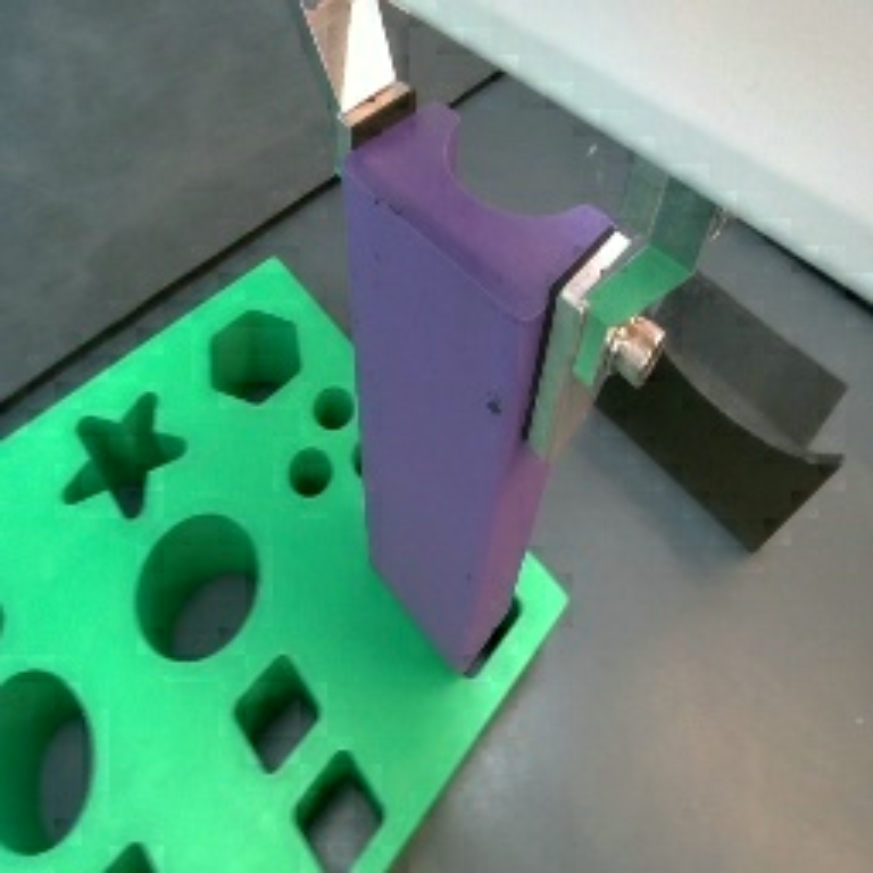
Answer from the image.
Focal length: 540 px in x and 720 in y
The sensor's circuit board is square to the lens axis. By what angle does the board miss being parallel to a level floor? 36 degrees.
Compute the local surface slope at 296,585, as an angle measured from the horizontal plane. 0 degrees.
